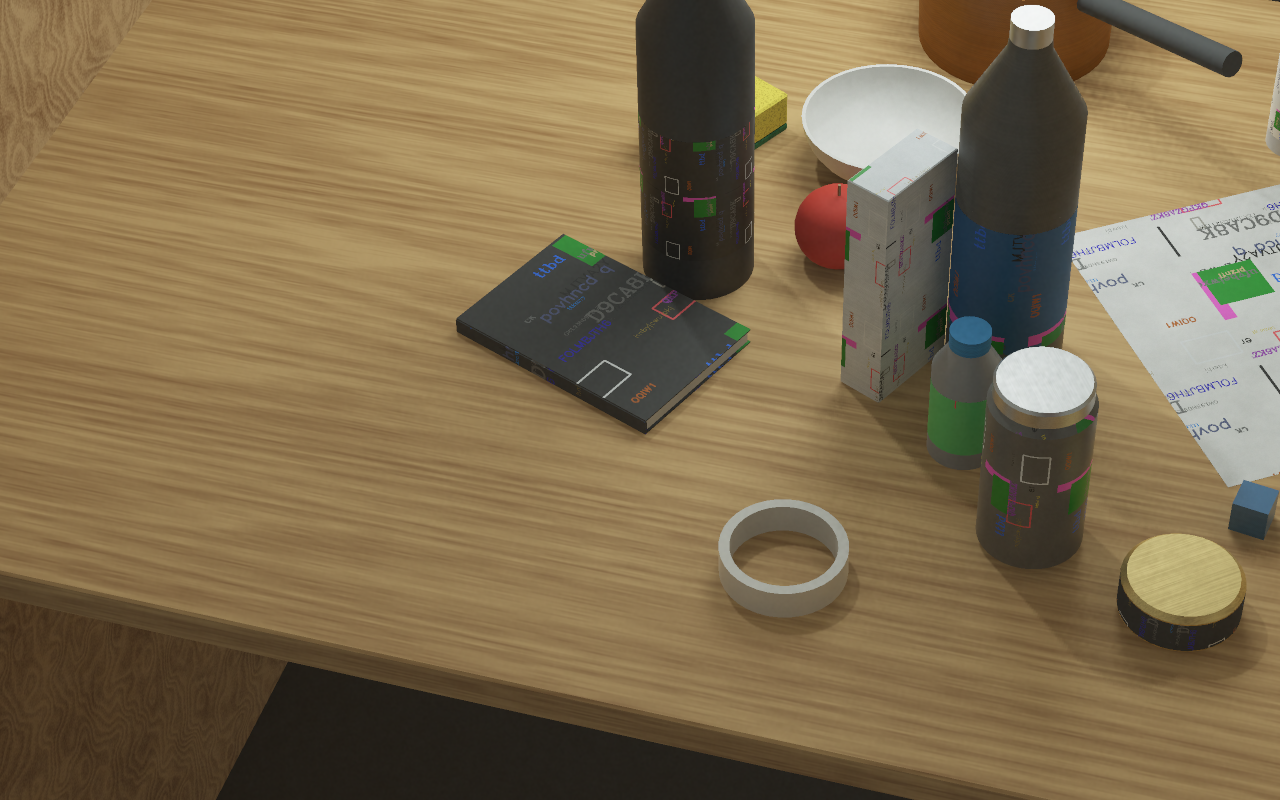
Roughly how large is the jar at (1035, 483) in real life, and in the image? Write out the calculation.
Physical size ≈ 16.1 cm
Edge pixels: (1028, 568), (1047, 347)
Apparent size = √((1047 - 1028)² + (568 - 347)²) = 222 px
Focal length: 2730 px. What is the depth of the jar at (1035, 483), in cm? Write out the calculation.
Depth = focal length × physical size / apparent size = 2730 × 16.1 / 222 = 198.0 cm
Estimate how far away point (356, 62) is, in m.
2.369
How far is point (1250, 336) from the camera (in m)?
2.084
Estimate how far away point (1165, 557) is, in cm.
187.1
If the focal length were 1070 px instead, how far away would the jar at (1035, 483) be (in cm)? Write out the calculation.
Depth = focal length × physical size / apparent size = 1070 × 16.1 / 222 = 77.6 cm
